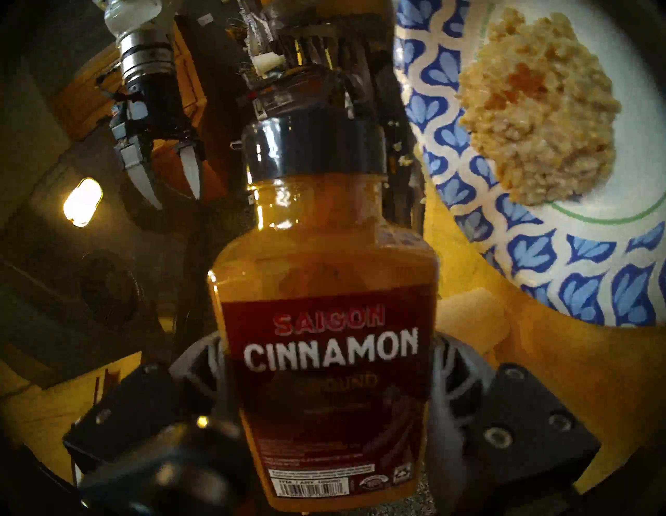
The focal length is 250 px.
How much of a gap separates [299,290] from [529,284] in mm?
116

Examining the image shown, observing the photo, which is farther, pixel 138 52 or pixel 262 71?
pixel 262 71

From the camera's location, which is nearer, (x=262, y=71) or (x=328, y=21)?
(x=328, y=21)

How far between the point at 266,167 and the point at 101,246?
2.470 ft

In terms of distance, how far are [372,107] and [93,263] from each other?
69.7 centimetres

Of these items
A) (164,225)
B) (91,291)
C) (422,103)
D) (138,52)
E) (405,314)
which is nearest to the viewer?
(405,314)

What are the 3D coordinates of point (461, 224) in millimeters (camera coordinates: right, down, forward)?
(83, -22, 158)

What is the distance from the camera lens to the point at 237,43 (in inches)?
61.17

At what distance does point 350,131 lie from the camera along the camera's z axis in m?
0.077

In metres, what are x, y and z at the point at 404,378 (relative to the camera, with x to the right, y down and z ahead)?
(0.024, 0.039, 0.081)

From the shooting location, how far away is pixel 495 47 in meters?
0.096

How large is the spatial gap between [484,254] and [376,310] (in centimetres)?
10.7

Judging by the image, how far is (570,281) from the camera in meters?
0.095

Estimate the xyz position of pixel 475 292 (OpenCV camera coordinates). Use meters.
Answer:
(0.142, 0.034, 0.241)

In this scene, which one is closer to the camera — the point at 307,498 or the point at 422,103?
the point at 307,498

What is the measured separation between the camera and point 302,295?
0.236ft

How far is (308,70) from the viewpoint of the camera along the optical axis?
0.980 feet

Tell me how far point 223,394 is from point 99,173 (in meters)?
0.926

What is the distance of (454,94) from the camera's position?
138 millimetres

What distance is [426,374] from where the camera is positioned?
84 mm

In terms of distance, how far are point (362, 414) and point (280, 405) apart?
2.7cm

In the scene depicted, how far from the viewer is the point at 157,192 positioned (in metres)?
0.264

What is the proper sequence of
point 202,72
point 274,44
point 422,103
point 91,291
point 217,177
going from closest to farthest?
point 422,103, point 91,291, point 274,44, point 217,177, point 202,72
